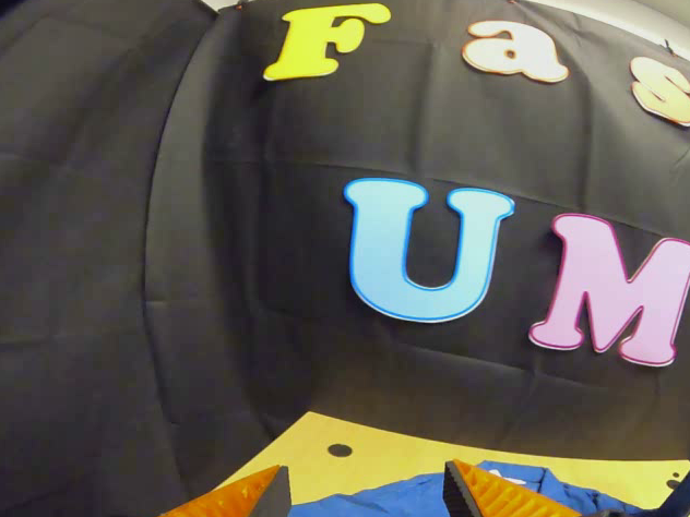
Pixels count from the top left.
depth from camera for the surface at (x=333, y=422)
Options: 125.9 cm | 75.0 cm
75.0 cm

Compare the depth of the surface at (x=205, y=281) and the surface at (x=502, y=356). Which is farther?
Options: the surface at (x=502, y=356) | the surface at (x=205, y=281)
the surface at (x=205, y=281)

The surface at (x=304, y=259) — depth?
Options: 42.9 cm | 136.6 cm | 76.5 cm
76.5 cm

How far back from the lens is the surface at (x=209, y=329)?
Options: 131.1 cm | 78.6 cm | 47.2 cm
78.6 cm

